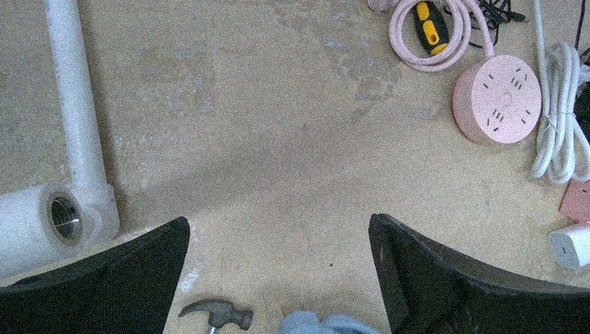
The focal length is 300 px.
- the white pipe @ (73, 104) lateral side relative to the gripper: Left
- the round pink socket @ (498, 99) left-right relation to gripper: Right
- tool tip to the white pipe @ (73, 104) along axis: 0.13 metres
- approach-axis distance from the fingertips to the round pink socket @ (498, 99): 0.20 metres
